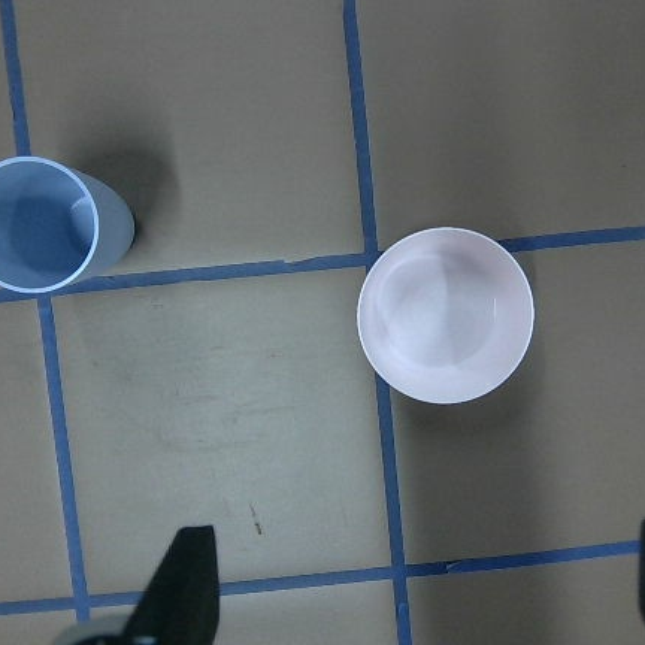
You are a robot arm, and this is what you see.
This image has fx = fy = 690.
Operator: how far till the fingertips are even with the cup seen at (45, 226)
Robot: 328 millimetres
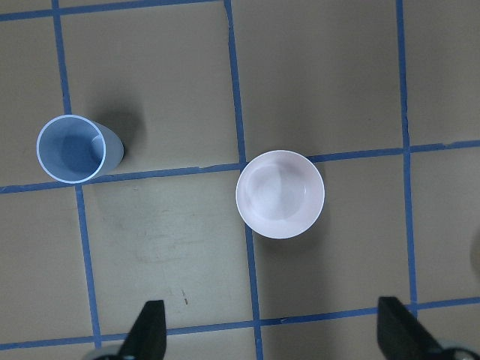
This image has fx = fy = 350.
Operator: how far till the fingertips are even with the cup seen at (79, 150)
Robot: 327 millimetres
